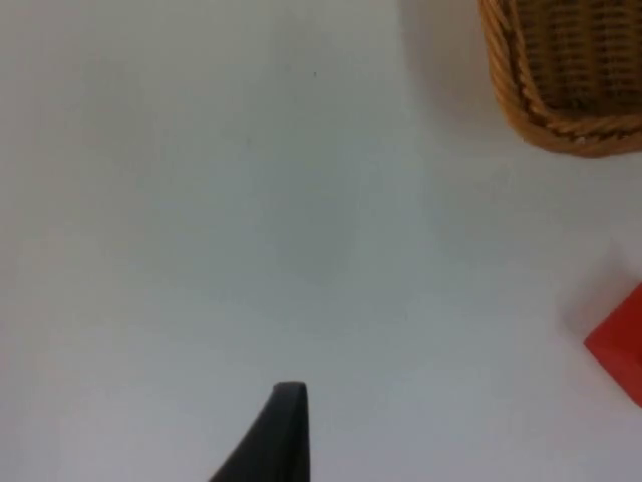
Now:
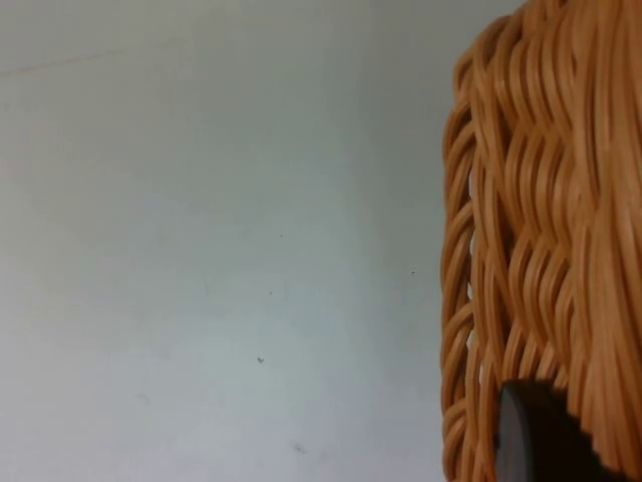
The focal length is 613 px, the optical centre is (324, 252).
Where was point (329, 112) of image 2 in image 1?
out of view
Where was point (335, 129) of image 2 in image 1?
out of view
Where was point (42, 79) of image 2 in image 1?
out of view
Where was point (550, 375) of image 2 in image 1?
moved
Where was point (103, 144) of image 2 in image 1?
out of view
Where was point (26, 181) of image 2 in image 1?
out of view
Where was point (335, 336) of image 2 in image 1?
out of view
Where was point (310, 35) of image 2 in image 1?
out of view
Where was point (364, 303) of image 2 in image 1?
out of view
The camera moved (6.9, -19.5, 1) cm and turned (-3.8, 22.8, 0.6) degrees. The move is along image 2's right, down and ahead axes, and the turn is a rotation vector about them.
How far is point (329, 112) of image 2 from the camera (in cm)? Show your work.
Match in image 1: out of view, so can't triangulate
Depth by eye ≈ 36.9 cm
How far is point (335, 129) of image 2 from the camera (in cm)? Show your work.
Match in image 1: out of view, so can't triangulate
Depth by eye ≈ 37.1 cm
